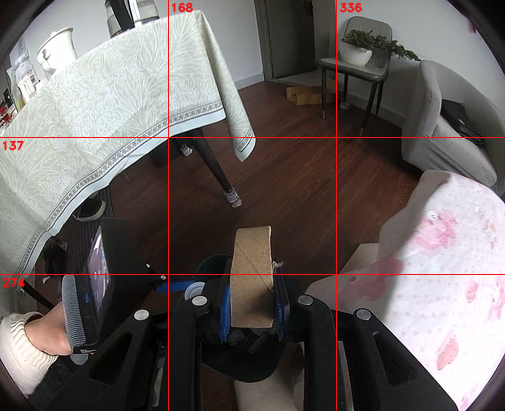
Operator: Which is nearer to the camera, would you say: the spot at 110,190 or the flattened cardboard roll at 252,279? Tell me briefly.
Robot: Closer: the flattened cardboard roll at 252,279
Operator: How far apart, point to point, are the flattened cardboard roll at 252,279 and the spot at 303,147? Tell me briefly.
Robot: About 103.9 centimeters.
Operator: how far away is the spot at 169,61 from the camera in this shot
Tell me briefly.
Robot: I'd say 27.5 centimeters.
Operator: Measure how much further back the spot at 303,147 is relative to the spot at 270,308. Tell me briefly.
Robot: About 92.0 centimeters.
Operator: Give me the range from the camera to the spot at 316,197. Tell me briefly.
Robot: I'd say 79.9 centimeters.
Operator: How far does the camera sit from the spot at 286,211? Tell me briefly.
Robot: It's roughly 77.7 centimeters from the lens.
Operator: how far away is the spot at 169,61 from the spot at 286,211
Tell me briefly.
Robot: I'd say 66.2 centimeters.
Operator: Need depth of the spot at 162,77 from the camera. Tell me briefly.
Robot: Maybe 29.3 centimeters.
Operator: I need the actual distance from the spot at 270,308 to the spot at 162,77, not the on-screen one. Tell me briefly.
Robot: I'd say 42.9 centimeters.
